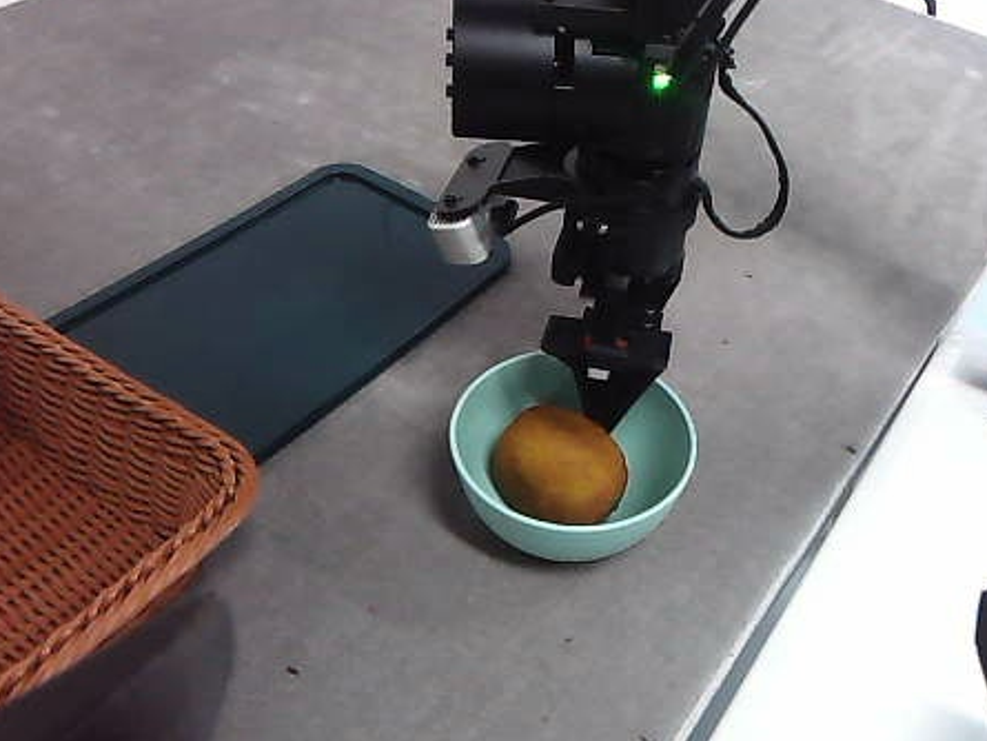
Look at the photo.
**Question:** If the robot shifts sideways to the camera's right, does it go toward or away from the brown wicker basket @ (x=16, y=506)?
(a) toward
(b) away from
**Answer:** (b)

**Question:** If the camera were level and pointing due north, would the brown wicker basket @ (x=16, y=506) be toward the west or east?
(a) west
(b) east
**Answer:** (a)

